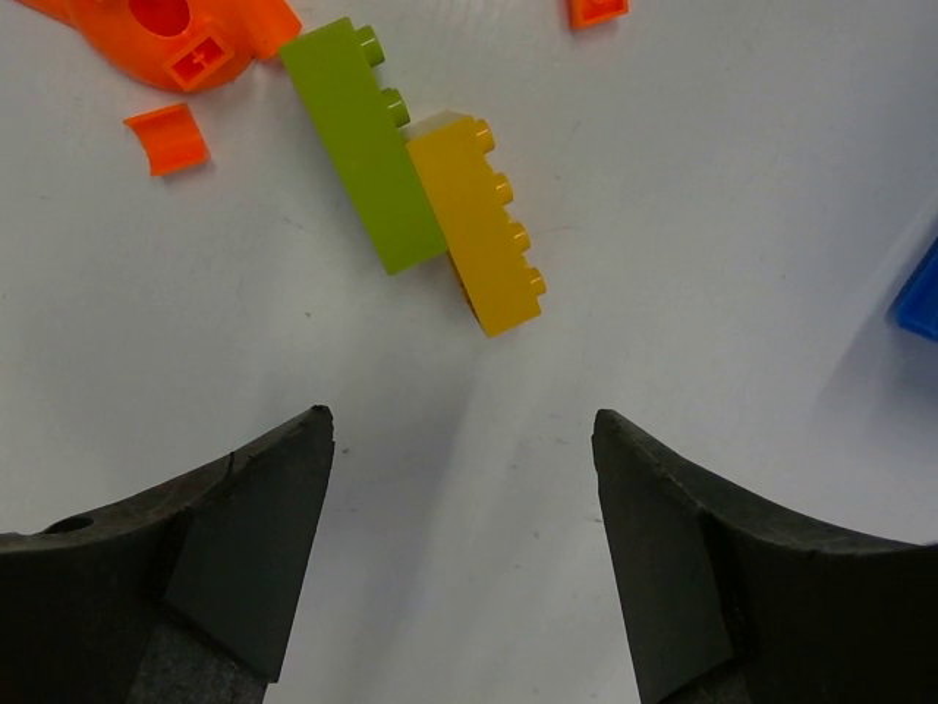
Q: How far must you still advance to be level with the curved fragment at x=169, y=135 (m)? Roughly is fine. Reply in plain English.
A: Around 0.07 m forward.
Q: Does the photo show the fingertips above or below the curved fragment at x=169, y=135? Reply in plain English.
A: In the photo, the fingertips are below the curved fragment at x=169, y=135.
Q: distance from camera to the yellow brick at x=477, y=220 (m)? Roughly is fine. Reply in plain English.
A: The camera is 0.16 m from the yellow brick at x=477, y=220.
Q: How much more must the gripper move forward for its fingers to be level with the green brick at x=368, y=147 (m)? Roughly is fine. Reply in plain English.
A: Approx. 0.05 m.
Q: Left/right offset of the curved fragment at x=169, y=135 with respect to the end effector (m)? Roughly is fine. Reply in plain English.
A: Best guess: 0.08 m left.
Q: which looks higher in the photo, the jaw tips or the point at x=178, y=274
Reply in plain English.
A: In the photo, the point at x=178, y=274 appears higher than the jaw tips.
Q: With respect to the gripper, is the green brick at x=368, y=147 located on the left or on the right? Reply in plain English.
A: Should be left.
